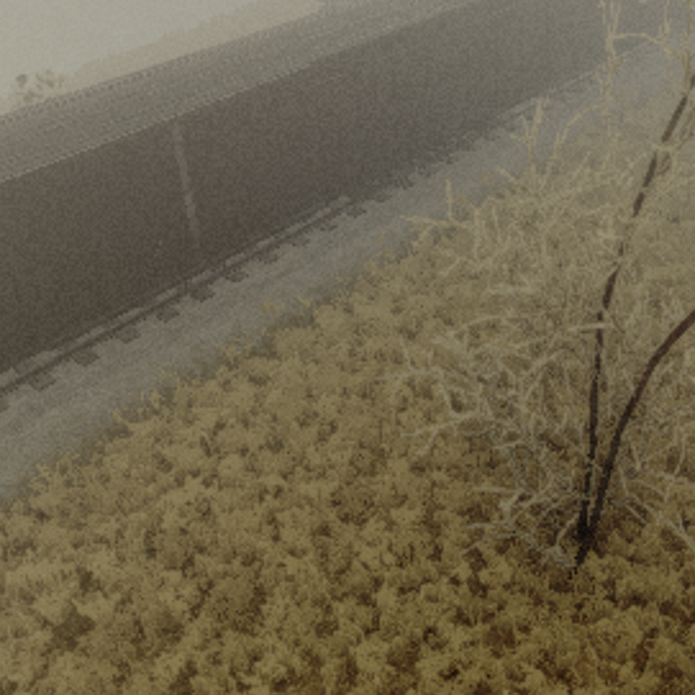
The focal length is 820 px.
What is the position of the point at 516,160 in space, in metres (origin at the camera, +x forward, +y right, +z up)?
(24.35, 5.05, 5.73)

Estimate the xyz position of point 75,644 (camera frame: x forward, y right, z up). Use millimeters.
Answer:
(12991, -4086, -4288)

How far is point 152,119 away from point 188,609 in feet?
29.1

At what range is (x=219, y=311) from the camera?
18878mm

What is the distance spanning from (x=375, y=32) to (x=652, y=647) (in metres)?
14.0

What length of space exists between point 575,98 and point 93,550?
2162 centimetres

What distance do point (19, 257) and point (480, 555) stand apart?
946cm

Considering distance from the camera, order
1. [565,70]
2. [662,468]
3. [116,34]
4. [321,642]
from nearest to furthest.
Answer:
[321,642]
[662,468]
[565,70]
[116,34]

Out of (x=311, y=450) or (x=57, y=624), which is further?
(x=311, y=450)

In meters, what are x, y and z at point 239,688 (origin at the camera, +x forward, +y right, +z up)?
(12.29, -1.53, -4.55)

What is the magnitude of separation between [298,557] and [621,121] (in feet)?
64.3

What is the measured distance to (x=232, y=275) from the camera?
1978 centimetres

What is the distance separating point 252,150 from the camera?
1768cm

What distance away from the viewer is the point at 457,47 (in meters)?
21.5

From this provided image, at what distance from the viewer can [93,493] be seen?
14697 mm

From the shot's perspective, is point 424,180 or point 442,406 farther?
point 424,180

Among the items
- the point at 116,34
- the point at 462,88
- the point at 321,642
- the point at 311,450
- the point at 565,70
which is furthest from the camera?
the point at 116,34

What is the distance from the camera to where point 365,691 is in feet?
38.9

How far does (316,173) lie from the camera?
19.5m

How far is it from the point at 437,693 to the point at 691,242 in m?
13.2

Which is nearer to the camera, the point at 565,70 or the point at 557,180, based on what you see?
the point at 557,180

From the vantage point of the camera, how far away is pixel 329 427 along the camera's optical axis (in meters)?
16.1

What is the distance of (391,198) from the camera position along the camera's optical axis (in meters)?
22.6
